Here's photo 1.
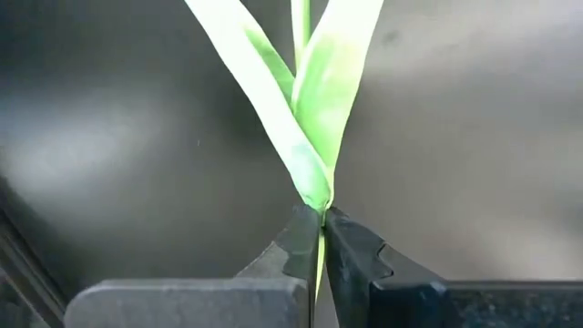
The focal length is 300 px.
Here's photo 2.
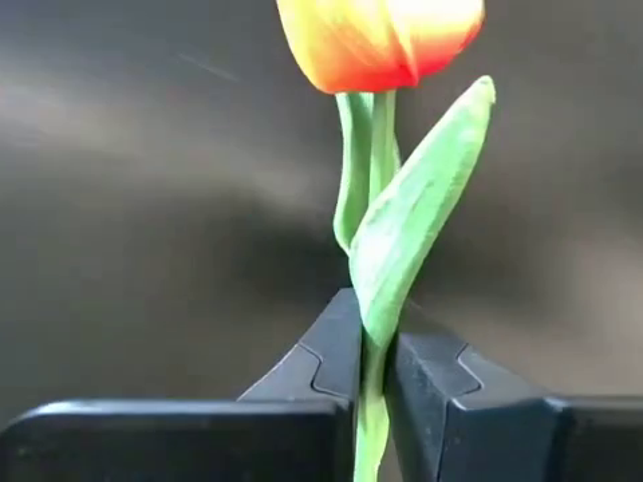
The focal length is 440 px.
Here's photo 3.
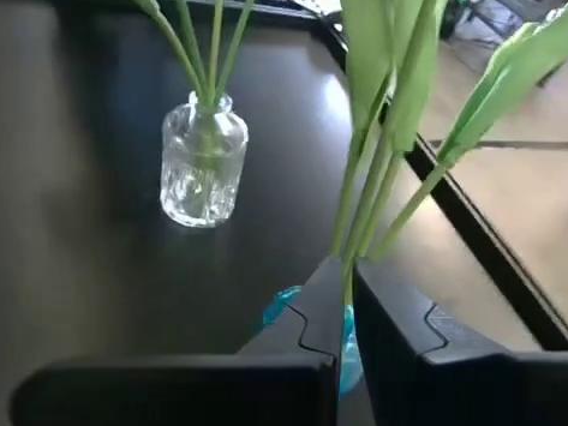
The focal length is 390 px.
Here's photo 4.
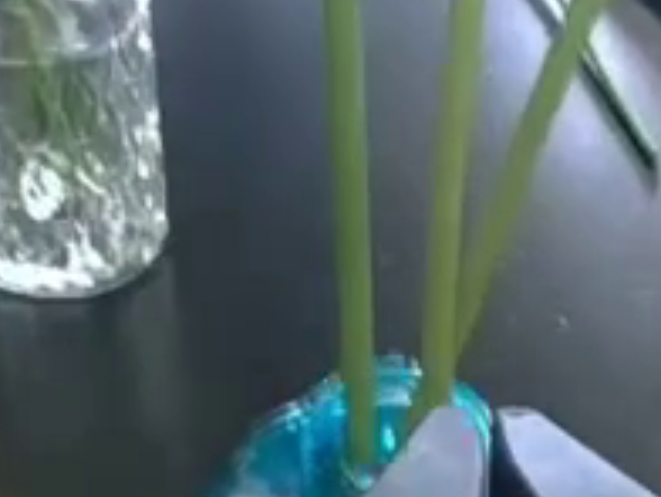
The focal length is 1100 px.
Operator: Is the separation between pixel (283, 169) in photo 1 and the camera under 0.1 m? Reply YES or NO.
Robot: NO.
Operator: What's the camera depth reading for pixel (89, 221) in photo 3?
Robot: About 0.316 m.
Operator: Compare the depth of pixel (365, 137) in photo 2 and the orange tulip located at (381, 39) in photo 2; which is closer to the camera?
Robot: The orange tulip located at (381, 39) in photo 2.
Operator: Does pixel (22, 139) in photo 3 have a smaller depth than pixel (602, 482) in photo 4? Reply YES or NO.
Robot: NO.
